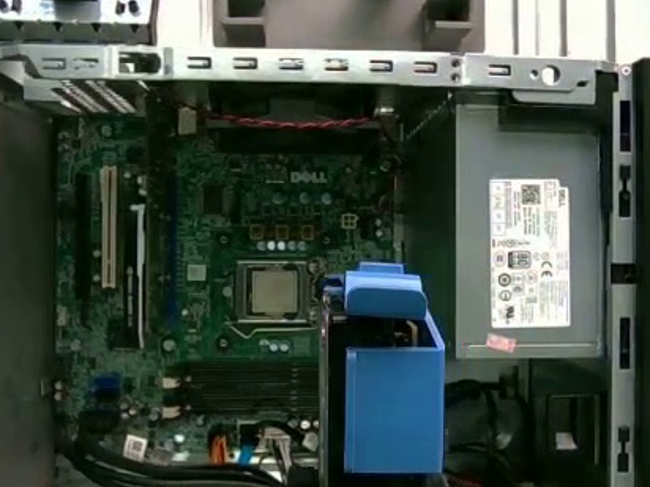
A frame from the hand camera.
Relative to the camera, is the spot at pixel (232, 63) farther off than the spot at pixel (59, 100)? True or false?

false

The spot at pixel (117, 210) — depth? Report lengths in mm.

443

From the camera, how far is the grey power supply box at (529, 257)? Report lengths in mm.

324

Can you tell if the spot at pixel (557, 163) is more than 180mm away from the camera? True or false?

true

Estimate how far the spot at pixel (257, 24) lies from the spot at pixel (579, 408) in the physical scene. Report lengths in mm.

319

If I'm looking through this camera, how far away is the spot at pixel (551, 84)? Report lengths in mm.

311

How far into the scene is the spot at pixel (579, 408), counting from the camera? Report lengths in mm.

327

